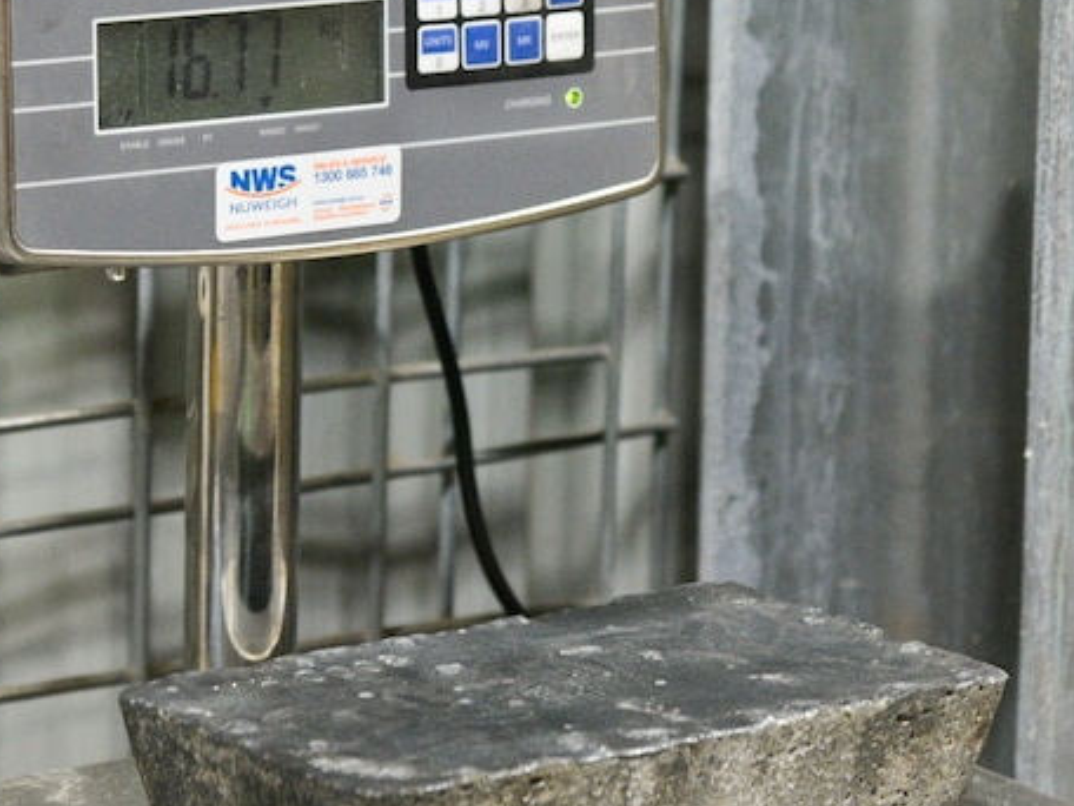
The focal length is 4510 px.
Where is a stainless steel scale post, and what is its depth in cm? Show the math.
Position in the image: (243, 463)
Endpoints: (234, 661), (248, 265)
Span in pixels = √((248 − 234)² + (661 − 265)²) = 396 px
Actual span ≈ 14.7 cm
Depth = focal length × actual span / span in pixels = 4510 × 14.7 / 396 = 167.4 cm
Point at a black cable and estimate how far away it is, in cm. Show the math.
Position in the image: (462, 432)
Endpoints: (420, 248), (505, 611)
Span in pixels = √((505 − 420)² + (611 − 248)²) = 373 px
Actual span ≈ 16.4 cm
Depth = focal length × actual span / span in pixels = 4510 × 16.4 / 373 = 198.3 cm
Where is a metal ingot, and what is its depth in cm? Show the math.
Position in the image: (554, 762)
Endpoints: (151, 797), (992, 712)
Span in pixels = √((992 − 151)² + (797 − 712)²) = 845 px
Actual span ≈ 27.5 cm
Depth = focal length × actual span / span in pixels = 4510 × 27.5 / 845 = 146.8 cm
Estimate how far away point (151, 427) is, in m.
2.019
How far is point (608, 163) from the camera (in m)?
1.696
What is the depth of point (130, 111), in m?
1.588
